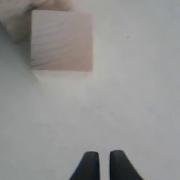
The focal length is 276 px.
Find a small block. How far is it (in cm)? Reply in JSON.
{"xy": [62, 39], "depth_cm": 17.2}
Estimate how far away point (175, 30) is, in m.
0.220
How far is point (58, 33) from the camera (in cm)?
17.2
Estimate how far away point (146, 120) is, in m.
0.209
